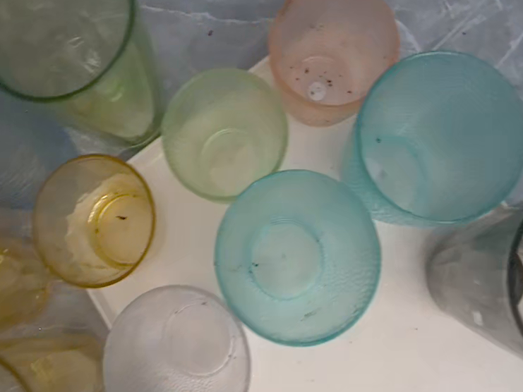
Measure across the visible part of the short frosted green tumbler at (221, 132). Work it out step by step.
Real span ≈ 7.3 cm
Edge pixels: (170, 168), (277, 94)
Span in pixels = sqrt((277 - 170)^2 + (168 - 94)^2) = 130 px
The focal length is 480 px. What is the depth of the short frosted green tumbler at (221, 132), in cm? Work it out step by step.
Distance = focal length * real span / span in pixels = 480 * 7.3 / 130 = 27.0 cm
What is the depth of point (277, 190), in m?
0.23
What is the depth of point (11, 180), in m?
0.28
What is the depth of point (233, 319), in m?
0.24
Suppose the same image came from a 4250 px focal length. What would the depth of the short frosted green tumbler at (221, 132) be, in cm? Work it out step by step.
Distance = focal length * real span / span in pixels = 4250 * 7.3 / 130 = 238.7 cm
